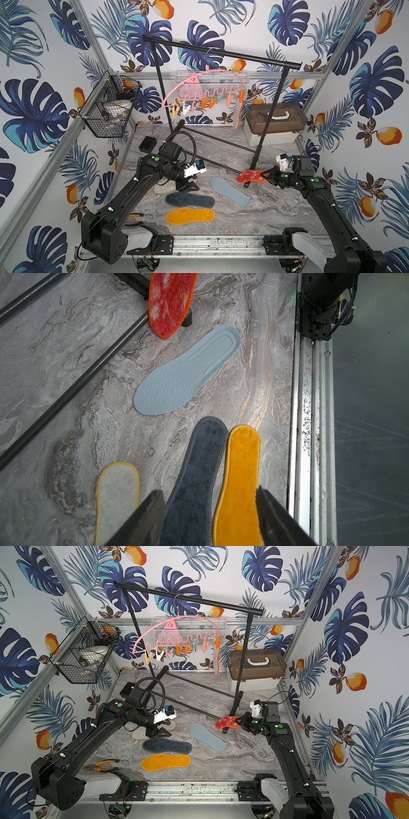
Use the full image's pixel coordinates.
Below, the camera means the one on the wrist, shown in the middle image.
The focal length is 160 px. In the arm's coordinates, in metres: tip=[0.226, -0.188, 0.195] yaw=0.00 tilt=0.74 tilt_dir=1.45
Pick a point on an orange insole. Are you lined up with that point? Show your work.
Orange insole: at (239, 483)
Going straight down, the gripper lands at: (200, 470)
Offset right in the image ≈ 0.066 m
Offset up in the image ≈ -0.021 m
Image right, in the arm's axes = (cos(yaw), sin(yaw)) = (cos(0.00), sin(0.00)) = (1.000, 0.000)
Image up, in the arm's axes = (-sin(yaw), cos(yaw)) = (0.000, 1.000)
Move = offset right × image right + offset up × image up = 0.066 × (1.000, 0.000) + (-0.021) × (0.000, 1.000) = (0.066, -0.021) m
Target = tip + move = (0.226, -0.188) + (0.066, -0.021) = (0.292, -0.209) m
Distance to move = √(0.066² + (-0.021)²) = 0.069 m
Lined up (within 0.02 m)? 0.069 ≥ 0.02, so no
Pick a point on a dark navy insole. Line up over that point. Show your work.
Dark navy insole: at (196, 483)
Going straight down, the gripper lands at: (200, 470)
Offset right in the image ≈ -0.007 m
Offset up in the image ≈ -0.019 m
Image right, in the arm's axes = (cos(yaw), sin(yaw)) = (cos(0.00), sin(0.00)) = (1.000, 0.000)
Image up, in the arm's axes = (-sin(yaw), cos(yaw)) = (0.000, 1.000)
Move = offset right × image right + offset up × image up = -0.007 × (1.000, 0.000) + (-0.019) × (0.000, 1.000) = (-0.007, -0.019) m
Target = tip + move = (0.226, -0.188) + (-0.007, -0.019) = (0.219, -0.207) m
Distance to move = √((-0.007)² + (-0.019)²) = 0.02025 m
Lined up before the move (within 0.02 m)? 0.02025 ≥ 0.02, so no
